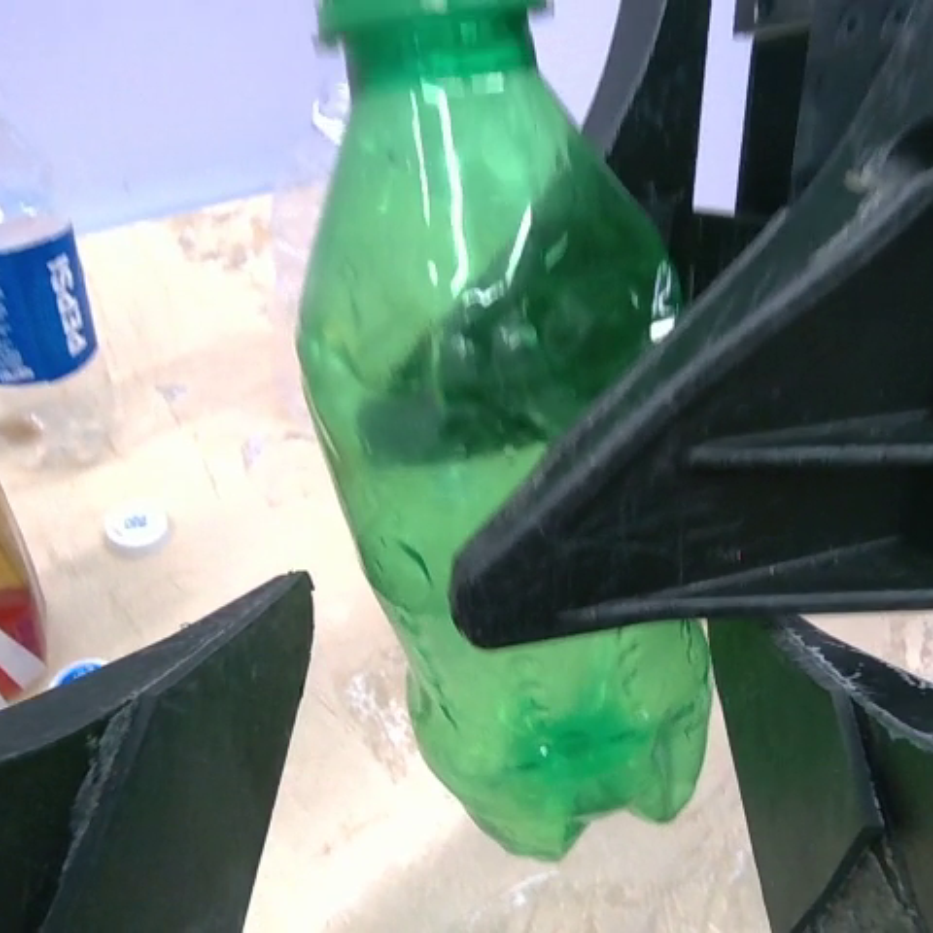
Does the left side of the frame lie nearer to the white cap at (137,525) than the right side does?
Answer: yes
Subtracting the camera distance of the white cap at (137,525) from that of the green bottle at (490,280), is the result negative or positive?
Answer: negative
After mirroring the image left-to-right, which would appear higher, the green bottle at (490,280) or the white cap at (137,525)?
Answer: the green bottle
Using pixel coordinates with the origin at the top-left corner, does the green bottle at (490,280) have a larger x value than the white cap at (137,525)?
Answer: yes
